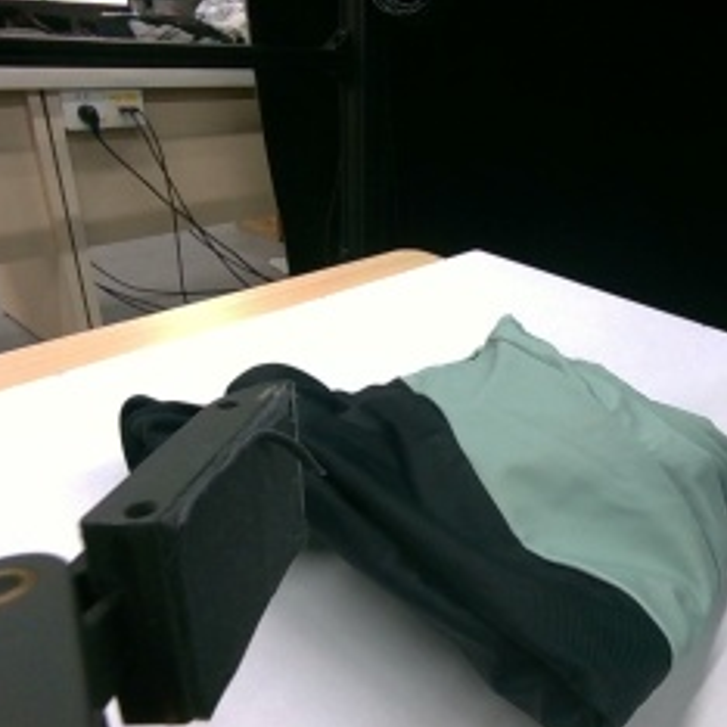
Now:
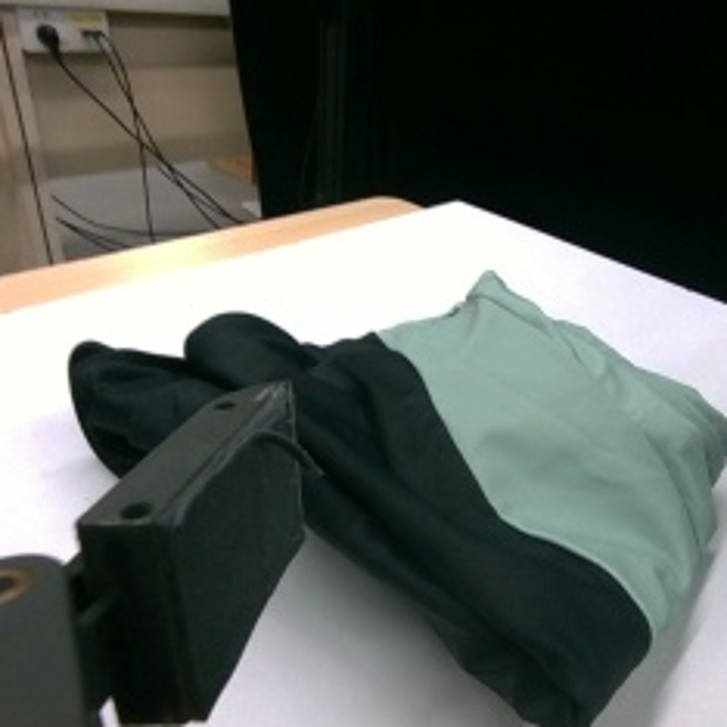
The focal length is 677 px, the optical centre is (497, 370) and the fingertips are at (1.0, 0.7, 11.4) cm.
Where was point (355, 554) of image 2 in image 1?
[388, 583]
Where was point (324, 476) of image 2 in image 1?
[354, 509]
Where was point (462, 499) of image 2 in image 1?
[487, 530]
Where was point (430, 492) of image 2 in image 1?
[456, 523]
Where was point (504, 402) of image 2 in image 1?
[524, 437]
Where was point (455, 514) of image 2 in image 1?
[481, 543]
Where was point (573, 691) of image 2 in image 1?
[596, 703]
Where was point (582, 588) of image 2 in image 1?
[604, 610]
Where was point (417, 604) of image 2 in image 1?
[447, 626]
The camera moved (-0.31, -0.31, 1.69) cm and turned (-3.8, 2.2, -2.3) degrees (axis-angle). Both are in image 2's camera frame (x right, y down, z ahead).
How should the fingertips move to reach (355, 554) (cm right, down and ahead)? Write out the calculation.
Match in image 1: (388, 583)
Lens distortion: small
Without the rotation = (388, 583) rotated by (3.8, -2.2, 2.3) degrees = (356, 531)
Parallax in y = 531 - 554 = -23 px
Pixels from centre = 531 - 370 = 161 px
Depth = (focal length · move down - pixels from centre · move ahead) / parallax = (677 · (-0.31) - 161 · 1.69) / (-23) = (-209.87 - 272.09) / (-23) = -481.96 / (-23) = 21.0 cm
Right of the camera = (x - centre x) · depth / focal length = (355 - 497) · 21.0 / 677 = -4.4 cm
Down from the camera = (y - centre y) · depth / focal length = (554 - 370) · 21.0 / 677 = 5.7 cm
Offset = (right, down, depth) - fingertips = (-4.4, 5.7, 21.0) - (1.0, 0.7, 11.4) = (-5.4, 5.0, 9.6) cm
Would the fingertips close on that exact spot? no
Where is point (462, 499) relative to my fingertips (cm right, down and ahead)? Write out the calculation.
Match in image 1: (487, 530)
Lens distortion: small
Without the rotation = (487, 530) rotated by (3.8, -2.2, 2.3) degrees = (456, 482)
Parallax in y = 482 - 499 = -17 px
Pixels from centre = 482 - 370 = 112 px
Depth = (focal length · move down - pixels from centre · move ahead) / parallax = (677 · (-0.31) - 112 · 1.69) / (-17) = (-209.87 - 189.28) / (-17) = -399.15 / (-17) = 23.5 cm
Right of the camera = (x - centre x) · depth / focal length = (462 - 497) · 23.5 / 677 = -1.2 cm
Down from the camera = (y - centre y) · depth / focal length = (499 - 370) · 23.5 / 677 = 4.5 cm
Offset = (right, down, depth) - fingertips = (-1.2, 4.5, 23.5) - (1.0, 0.7, 11.4) = (-2.2, 3.8, 12.1) cm
Would the fingertips close on that exact spot? no
